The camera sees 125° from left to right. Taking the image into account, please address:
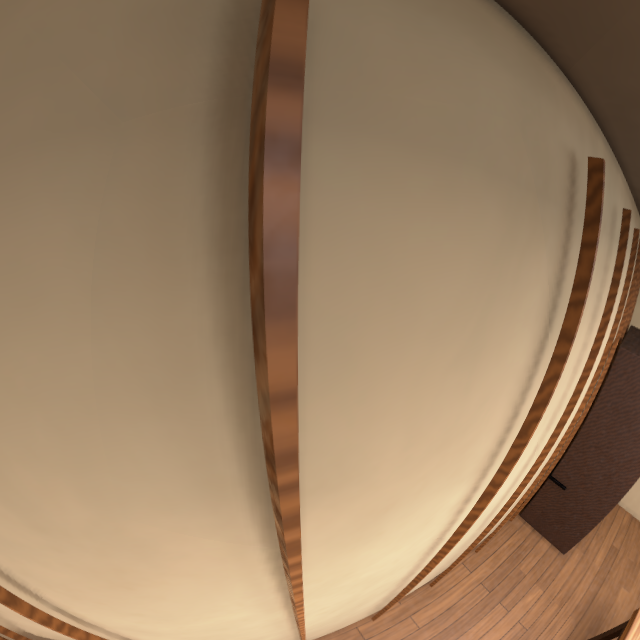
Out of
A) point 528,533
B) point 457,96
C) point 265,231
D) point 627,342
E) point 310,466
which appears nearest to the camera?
point 265,231

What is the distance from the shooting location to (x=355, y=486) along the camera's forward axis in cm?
31.7

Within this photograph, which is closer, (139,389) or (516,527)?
(139,389)

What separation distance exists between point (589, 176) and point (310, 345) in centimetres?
51.3

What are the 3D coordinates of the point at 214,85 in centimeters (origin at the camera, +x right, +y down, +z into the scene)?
(-5.9, -13.2, 12.0)

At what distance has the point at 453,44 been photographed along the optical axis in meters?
0.160

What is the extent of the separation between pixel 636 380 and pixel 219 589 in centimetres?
235.2

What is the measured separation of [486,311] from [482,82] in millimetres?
252

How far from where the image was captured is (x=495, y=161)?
227mm

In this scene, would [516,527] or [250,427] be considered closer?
[250,427]

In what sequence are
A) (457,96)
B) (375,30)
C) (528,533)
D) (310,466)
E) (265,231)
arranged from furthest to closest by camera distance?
(528,533) > (310,466) > (457,96) > (375,30) > (265,231)

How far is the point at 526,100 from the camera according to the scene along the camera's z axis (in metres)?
0.219

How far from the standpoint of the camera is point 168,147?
125 millimetres

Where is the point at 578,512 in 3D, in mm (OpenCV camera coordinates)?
(2117, 1576, 1333)

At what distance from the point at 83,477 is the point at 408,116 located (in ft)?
1.278

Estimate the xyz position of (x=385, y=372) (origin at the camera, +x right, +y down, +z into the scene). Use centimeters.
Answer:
(5.9, 4.8, 25.7)

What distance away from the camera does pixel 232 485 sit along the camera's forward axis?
9.12 inches

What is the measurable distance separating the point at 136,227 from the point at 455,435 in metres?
0.456

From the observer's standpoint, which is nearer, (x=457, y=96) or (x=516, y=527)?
(x=457, y=96)

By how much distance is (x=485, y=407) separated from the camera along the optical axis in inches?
15.74

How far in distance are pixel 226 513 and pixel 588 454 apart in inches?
99.58

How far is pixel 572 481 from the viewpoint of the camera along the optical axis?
1455 millimetres

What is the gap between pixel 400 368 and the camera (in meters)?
0.264
